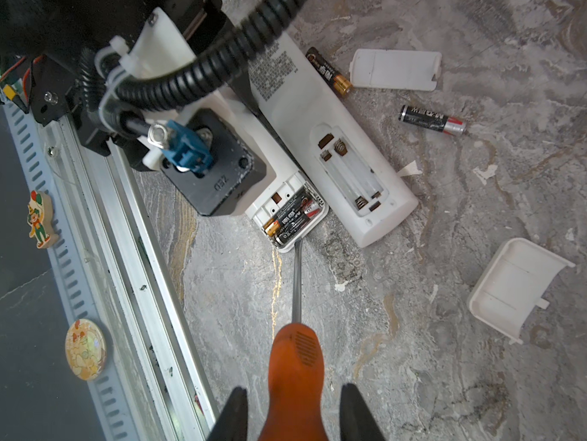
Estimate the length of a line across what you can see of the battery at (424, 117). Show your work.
Physical span: about 4.3 cm
Edge pixels: (401, 111), (465, 130)
Span in the image = sqrt((465 - 401)^2 + (130 - 111)^2) = 67 px
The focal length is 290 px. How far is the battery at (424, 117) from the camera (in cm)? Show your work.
Distance = focal length * physical span / span in the image = 290 * 4.3 / 67 = 18.6 cm
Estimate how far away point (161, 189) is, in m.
0.27
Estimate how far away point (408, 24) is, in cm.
20.6
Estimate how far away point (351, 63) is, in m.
0.21
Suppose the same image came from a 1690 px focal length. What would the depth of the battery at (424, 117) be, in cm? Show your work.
Distance = focal length * physical span / span in the image = 1690 * 4.3 / 67 = 108.5 cm
